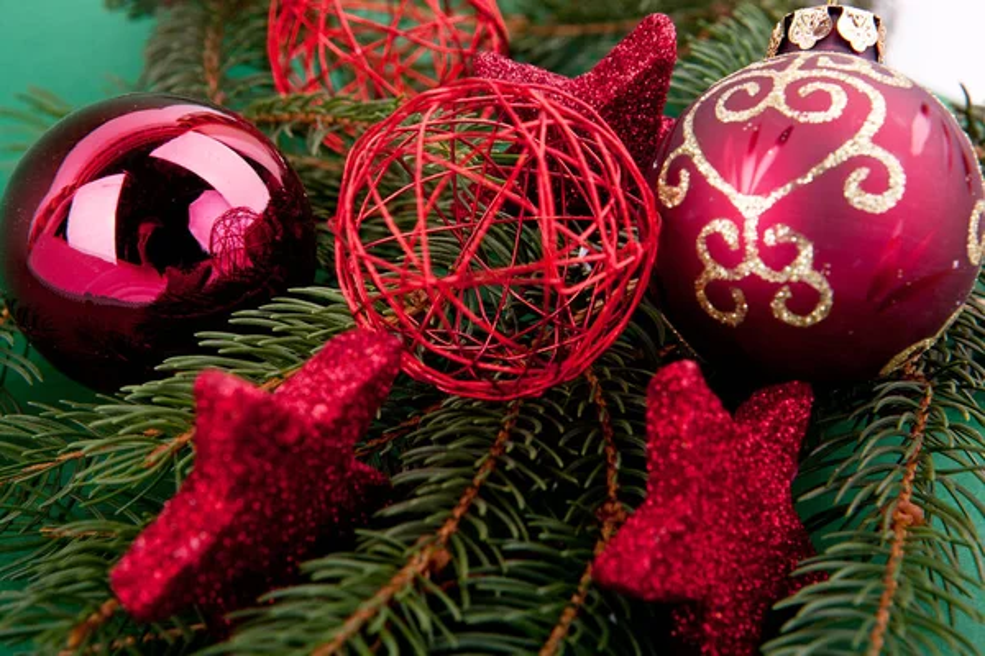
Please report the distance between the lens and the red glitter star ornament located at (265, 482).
The red glitter star ornament located at (265, 482) sits about 19.9 cm away.
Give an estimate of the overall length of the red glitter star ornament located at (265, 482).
It's about 5.8 cm long.
